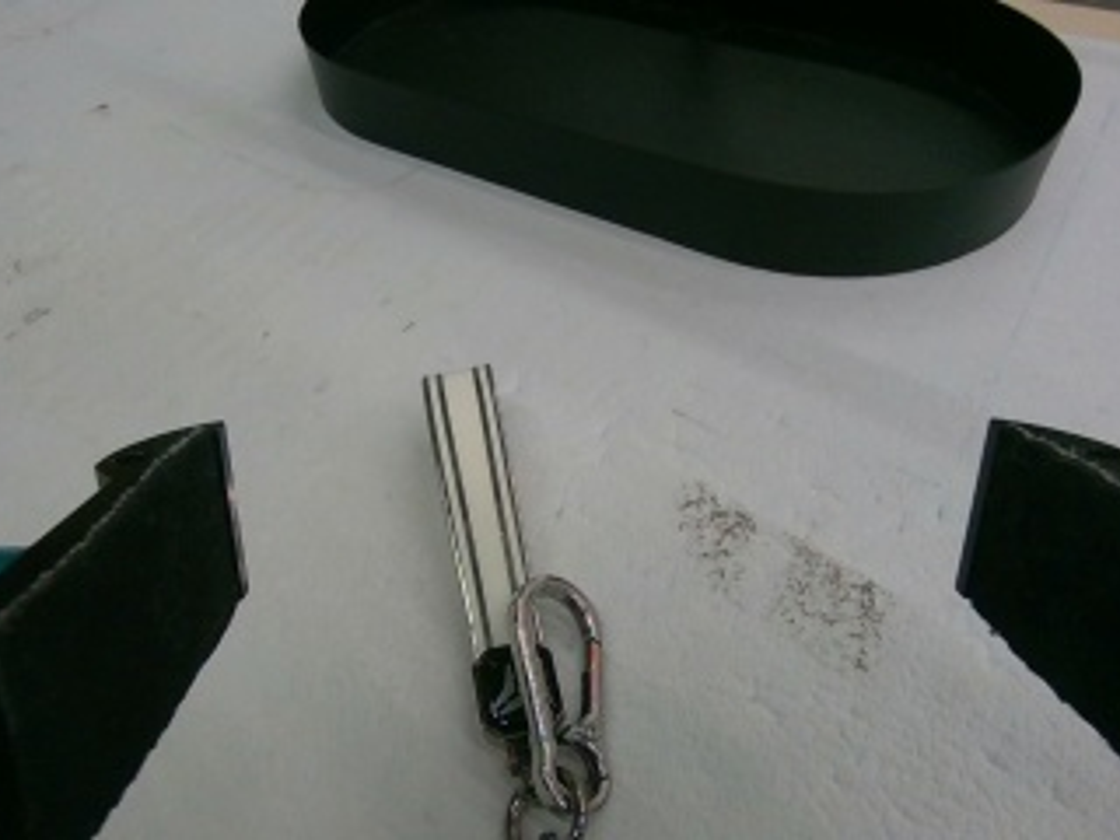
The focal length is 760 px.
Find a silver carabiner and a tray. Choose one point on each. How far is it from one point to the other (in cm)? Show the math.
Silver carabiner: pixel (558, 736), depth ≈ 14.2 cm
Tray: pixel (820, 138), depth ≈ 27.0 cm
Gap in the image plane ≈ 19.0 cm
Depth gap = 27.0 - 14.2 = 12.8 cm
Total distance = √(gap in the image plane² + depth gap²) = √(19.0² + 12.8²) = 22.9 cm
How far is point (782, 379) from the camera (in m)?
0.202
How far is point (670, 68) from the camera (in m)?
0.312
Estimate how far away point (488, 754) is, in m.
0.146
